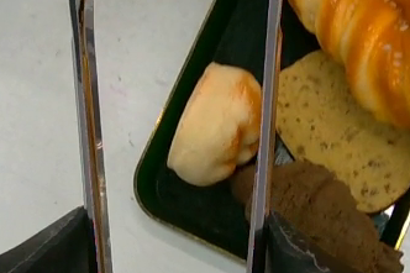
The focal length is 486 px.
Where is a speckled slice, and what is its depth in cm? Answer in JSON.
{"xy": [346, 128], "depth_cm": 30.9}
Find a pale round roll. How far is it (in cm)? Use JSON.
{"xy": [214, 124], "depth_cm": 28.5}
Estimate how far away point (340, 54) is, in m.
0.286
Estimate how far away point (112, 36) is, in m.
0.407
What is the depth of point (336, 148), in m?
0.309
